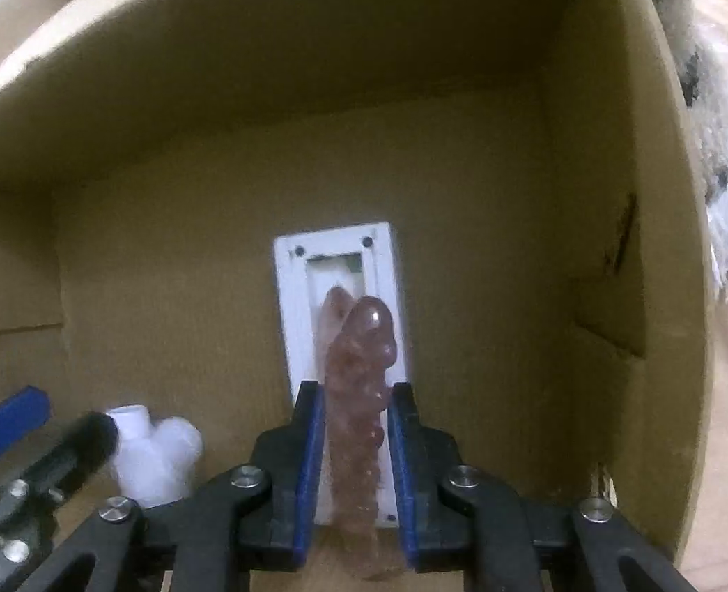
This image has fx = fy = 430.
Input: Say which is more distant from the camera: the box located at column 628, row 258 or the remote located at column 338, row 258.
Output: The remote.
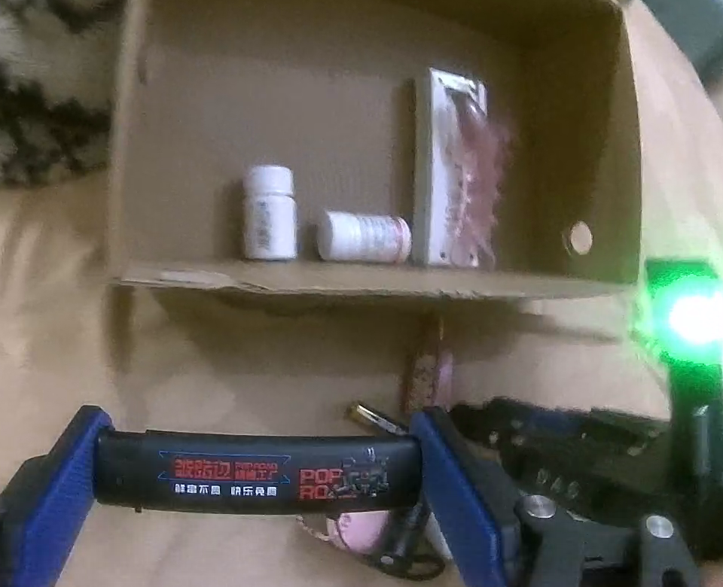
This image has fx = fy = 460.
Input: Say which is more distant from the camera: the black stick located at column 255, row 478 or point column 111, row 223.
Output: Point column 111, row 223.
